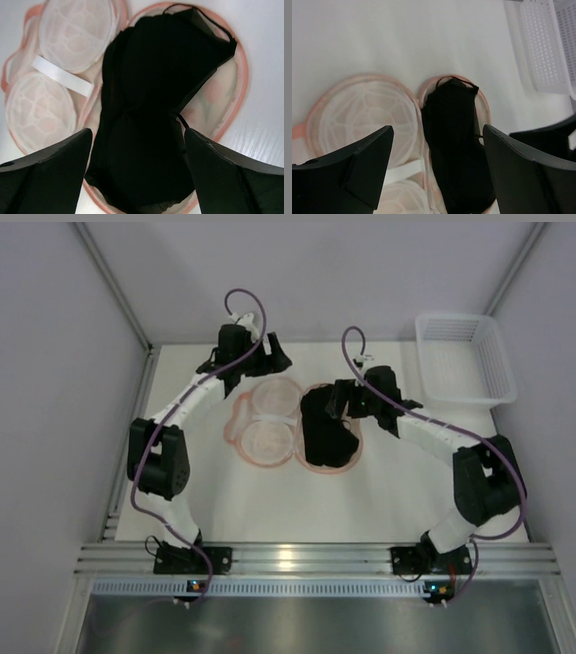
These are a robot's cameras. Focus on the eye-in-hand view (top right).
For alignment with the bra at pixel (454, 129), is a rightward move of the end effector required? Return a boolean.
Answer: True
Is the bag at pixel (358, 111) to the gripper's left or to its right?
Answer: Left
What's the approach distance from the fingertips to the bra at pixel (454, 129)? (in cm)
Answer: 10.8 cm
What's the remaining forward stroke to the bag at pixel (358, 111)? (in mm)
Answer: 90 mm
